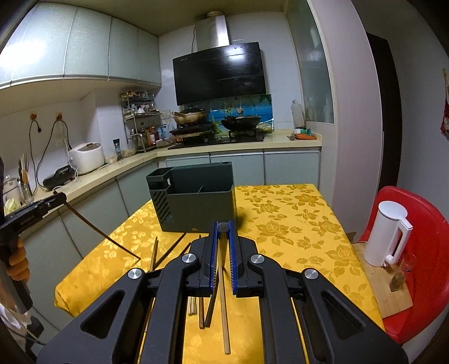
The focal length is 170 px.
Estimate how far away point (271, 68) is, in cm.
130.5
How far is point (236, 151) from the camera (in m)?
1.129
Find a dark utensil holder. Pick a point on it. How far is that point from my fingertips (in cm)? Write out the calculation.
Where the fingertips would meet: pixel (224, 231), depth ≈ 12.9 cm
Dark utensil holder: pixel (190, 196), depth ≈ 39.7 cm
Forward = object depth − fingertip depth = 39.7 − 12.9 = 26.8 cm
Right of the fingertips ≈ -7.5 cm
Down from the fingertips ≈ -0.8 cm
Total distance = √(forward² + right² + down²) = √(26.8² + (-7.5)² + (-0.8)²) = 27.8 cm
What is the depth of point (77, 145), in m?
1.084
